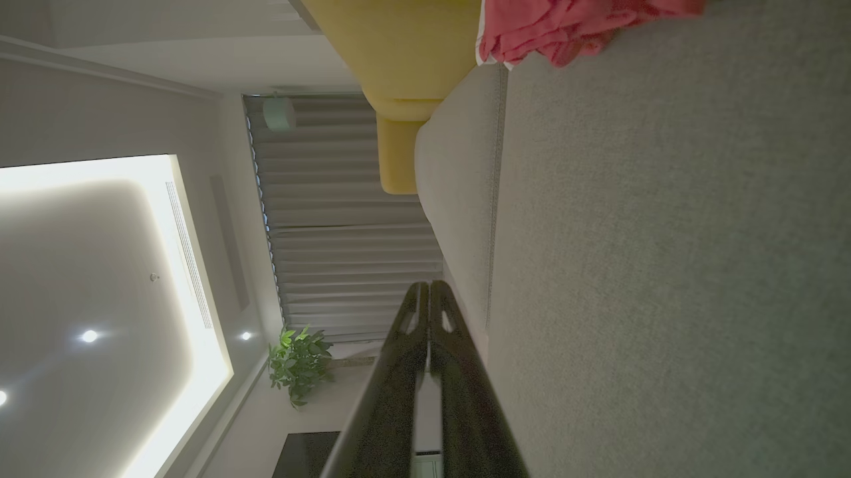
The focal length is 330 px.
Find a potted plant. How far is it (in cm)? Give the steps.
Pixel: (300, 361)
Endpoints: (279, 344), (322, 382)
Apparent size = √((322 − 279)² + (382 − 344)²) = 57 px
Actual size ≈ 62.5 cm
Distance = focal length × actual size / apparent size = 330 × 62.5 / 57 = 361.8 cm
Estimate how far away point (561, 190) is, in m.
0.221
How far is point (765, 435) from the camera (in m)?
0.101
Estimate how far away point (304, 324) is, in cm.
417.7
